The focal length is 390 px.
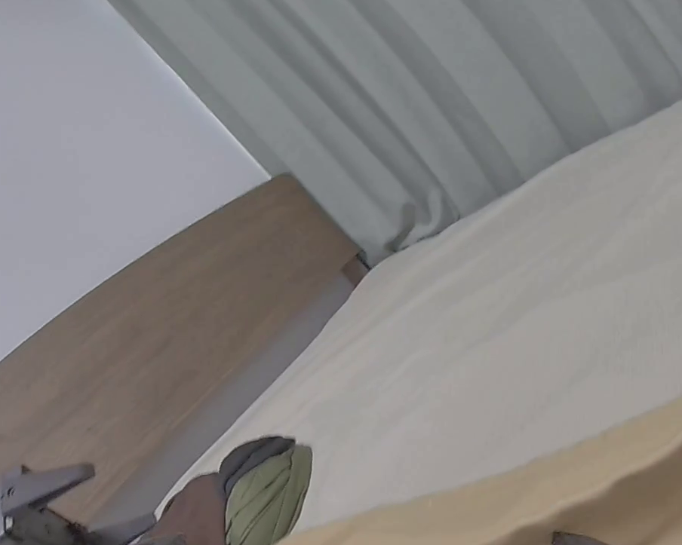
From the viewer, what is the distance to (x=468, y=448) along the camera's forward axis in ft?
0.878

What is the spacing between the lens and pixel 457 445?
28.0 centimetres

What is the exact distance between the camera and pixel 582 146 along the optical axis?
86.2 cm

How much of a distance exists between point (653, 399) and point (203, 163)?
137.3cm

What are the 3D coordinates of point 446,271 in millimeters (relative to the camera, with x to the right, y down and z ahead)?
(201, -4, 737)

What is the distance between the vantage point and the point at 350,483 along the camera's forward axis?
34.1 centimetres

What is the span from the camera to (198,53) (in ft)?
4.143

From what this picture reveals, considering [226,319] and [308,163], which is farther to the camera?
[308,163]

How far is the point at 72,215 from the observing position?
3.259 feet

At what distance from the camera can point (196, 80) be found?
1337mm

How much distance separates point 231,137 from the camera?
141.9 centimetres

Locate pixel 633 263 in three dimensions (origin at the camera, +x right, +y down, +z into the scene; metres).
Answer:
(0.272, -0.018, 0.312)

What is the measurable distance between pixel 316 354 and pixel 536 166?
2.410 ft

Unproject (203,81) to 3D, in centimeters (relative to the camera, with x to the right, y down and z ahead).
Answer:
(-48.8, -68.6, 132.4)

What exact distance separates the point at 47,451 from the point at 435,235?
1174mm

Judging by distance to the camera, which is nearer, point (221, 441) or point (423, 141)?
point (221, 441)

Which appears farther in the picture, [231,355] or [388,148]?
[388,148]

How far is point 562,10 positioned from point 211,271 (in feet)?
3.560

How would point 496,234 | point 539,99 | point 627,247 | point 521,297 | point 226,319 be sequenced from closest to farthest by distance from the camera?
1. point 627,247
2. point 521,297
3. point 496,234
4. point 539,99
5. point 226,319

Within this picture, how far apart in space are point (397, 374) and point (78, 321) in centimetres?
78.9

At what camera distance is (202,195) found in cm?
125.0

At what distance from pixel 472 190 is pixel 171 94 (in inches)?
43.66

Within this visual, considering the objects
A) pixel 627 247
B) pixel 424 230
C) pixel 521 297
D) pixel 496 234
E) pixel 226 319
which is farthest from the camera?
pixel 424 230
